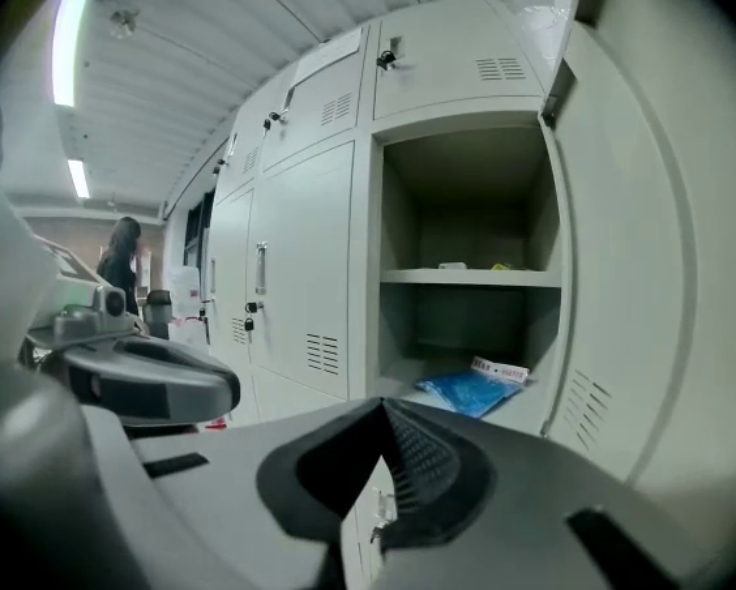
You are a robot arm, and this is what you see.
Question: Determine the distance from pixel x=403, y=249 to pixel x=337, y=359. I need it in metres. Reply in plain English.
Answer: A straight line from pixel x=403, y=249 to pixel x=337, y=359 would be 0.306 m long.

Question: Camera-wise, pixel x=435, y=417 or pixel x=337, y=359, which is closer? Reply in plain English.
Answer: Of pixel x=435, y=417 and pixel x=337, y=359, the shallower in depth is pixel x=435, y=417.

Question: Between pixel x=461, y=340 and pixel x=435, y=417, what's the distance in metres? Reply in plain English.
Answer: The straight-line distance between pixel x=461, y=340 and pixel x=435, y=417 is 0.585 m.

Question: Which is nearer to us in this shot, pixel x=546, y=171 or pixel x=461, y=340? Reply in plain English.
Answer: Between pixel x=546, y=171 and pixel x=461, y=340, the one closer to the camera is pixel x=546, y=171.

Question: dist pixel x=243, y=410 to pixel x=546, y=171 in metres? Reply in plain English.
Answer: As the crow flies, pixel x=243, y=410 to pixel x=546, y=171 is 0.938 m.

